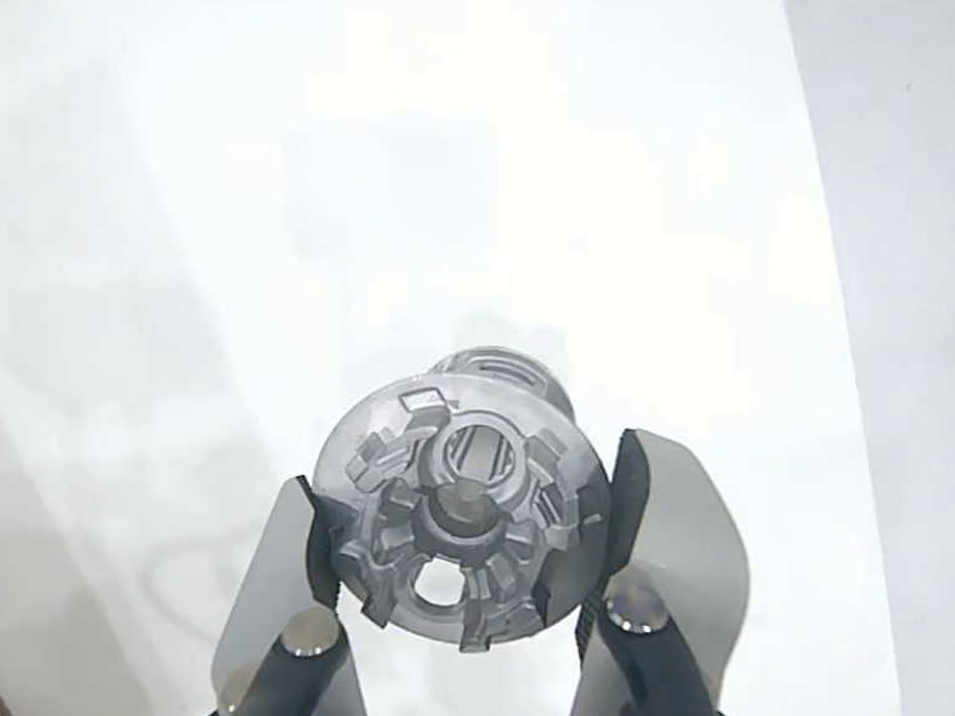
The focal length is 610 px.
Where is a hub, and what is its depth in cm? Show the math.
Location: (446, 542)
Endpoints: (404, 380), (525, 638)
Span in pixels = √((525 − 404)² + (638 − 380)²) = 285 px
Actual span ≈ 5.1 cm
Distance = focal length × actual span ÷ span in pixels = 610 × 5.1 ÷ 285 = 10.9 cm
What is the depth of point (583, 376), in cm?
20.7
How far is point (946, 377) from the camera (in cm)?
72.6
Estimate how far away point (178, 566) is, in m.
0.24
